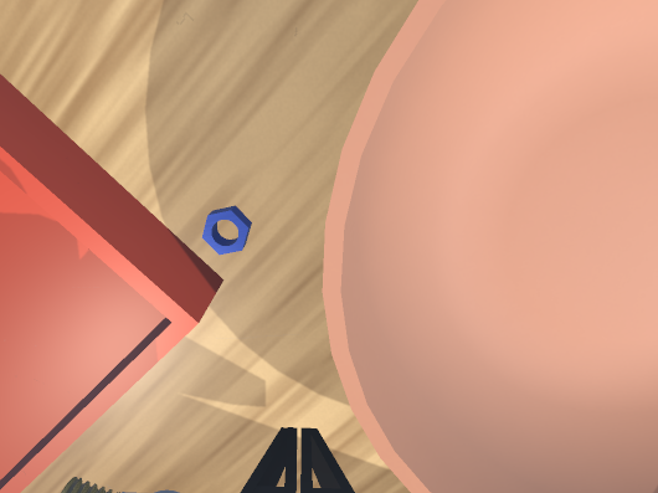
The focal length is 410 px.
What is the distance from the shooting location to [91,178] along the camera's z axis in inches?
3.27

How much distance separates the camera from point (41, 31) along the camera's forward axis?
0.080 m

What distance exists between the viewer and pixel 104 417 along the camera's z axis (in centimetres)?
11.2

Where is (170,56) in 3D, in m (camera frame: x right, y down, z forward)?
(-0.034, -0.041, 0.083)

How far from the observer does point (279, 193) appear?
9.3 cm

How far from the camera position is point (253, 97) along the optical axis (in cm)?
8.6

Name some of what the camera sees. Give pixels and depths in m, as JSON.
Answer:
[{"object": "nut", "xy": [219, 239], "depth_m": 0.093}, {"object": "bowl", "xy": [554, 234], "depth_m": 0.093}]

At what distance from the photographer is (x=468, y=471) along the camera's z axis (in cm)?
9.0

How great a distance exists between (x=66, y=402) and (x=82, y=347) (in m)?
0.019

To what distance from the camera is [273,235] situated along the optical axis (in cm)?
9.6

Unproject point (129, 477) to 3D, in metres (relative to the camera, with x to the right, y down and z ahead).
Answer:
(-0.059, 0.068, 0.118)

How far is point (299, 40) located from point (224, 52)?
0.053 feet

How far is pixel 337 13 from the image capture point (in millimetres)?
81

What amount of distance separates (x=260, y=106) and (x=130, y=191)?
0.037 meters
